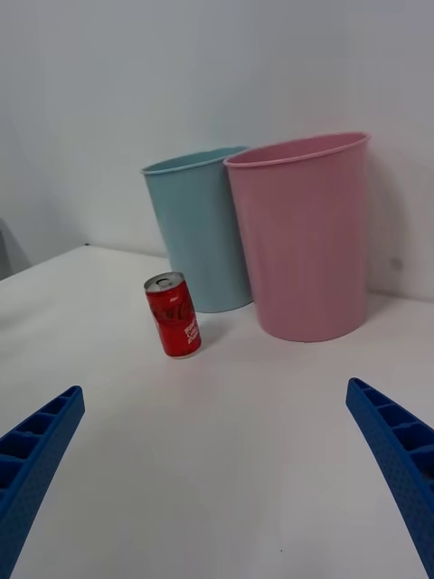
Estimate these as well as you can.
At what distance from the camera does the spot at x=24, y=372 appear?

20.1in.

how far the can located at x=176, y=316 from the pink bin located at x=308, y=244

6.9in.

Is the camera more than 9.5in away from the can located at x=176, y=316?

Yep.

